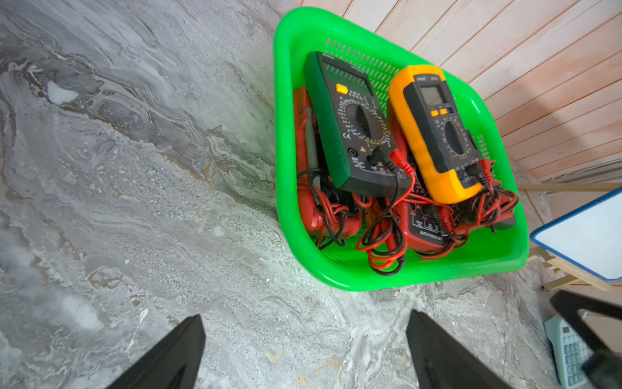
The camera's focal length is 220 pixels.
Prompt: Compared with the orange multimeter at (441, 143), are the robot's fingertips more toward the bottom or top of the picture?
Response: Bottom

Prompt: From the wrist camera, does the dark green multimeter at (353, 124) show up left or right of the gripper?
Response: Right

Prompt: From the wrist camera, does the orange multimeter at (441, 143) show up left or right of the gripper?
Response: Right

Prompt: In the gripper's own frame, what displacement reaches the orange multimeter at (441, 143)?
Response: Right by 0.134 metres; up by 0.037 metres; forward by 0.151 metres

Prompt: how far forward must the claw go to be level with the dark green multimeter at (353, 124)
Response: Around 0.148 metres

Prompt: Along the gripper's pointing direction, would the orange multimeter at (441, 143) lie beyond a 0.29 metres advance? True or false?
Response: False

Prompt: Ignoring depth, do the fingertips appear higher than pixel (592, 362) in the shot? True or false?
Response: True

